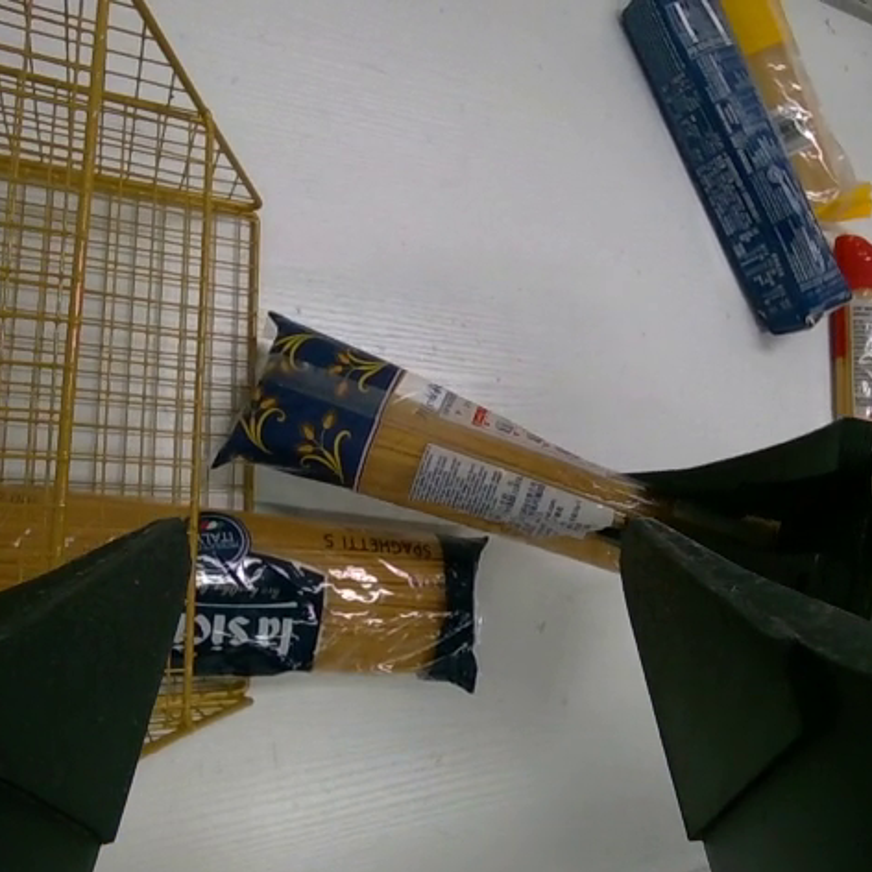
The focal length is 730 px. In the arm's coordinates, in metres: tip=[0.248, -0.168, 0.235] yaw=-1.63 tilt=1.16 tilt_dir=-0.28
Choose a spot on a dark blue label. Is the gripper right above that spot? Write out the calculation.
Dark blue label: at (257, 623)
Where the gripper would land: (229, 576)
Gap right in the image ≈ 0.013 m
Gap up in the image ≈ -0.020 m
Image right, in the arm's axes = (cos(yaw), sin(yaw)) = (cos(-1.63), sin(-1.63)) = (-0.059, -0.998)
Image up, in the arm's axes = (-sin(yaw), cos(yaw)) = (0.998, -0.059)
Move = gap right · image right + gap up · image up = 0.013 · (-0.059, -0.998) + (-0.020) · (0.998, -0.059) = (-0.021, -0.012) m
Goal = tip + move = (0.248, -0.168) + (-0.021, -0.012) = (0.227, -0.180) m
Length of the move = √((-0.021)² + (-0.012)²) = 0.024 m
Lined up (within 0.02 m)? 0.024 ≥ 0.02, so no
